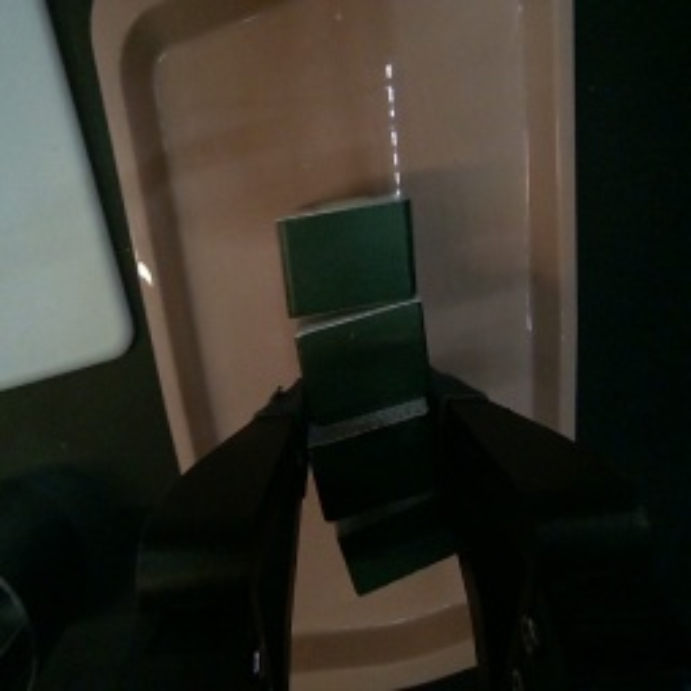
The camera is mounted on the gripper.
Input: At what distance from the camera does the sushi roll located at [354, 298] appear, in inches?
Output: Approximately 4.4in.
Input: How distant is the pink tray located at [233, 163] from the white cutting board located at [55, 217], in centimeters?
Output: Straight line: 6.5cm.
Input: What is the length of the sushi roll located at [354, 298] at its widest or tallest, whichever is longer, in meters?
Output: Roughly 0.033m at its longest.
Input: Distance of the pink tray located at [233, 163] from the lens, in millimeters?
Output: I'd say 150mm.
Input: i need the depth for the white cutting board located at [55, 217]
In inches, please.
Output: About 5.9in.
